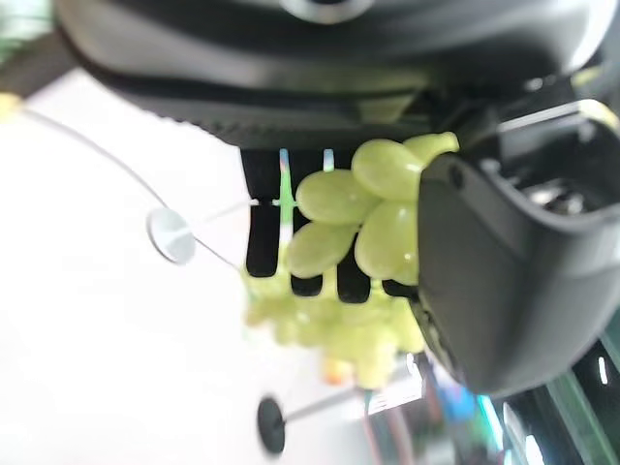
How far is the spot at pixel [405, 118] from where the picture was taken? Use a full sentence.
The range from the camera to the spot at pixel [405, 118] is 0.061 metres.
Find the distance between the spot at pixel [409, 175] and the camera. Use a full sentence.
From the lens, the spot at pixel [409, 175] is about 0.085 metres away.
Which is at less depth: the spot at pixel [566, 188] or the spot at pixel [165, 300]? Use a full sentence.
Depth-wise, of the spot at pixel [566, 188] and the spot at pixel [165, 300], the nearer is the spot at pixel [566, 188].
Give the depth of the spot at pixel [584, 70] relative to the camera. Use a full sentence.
In this image, the depth of the spot at pixel [584, 70] is roughly 0.054 metres.
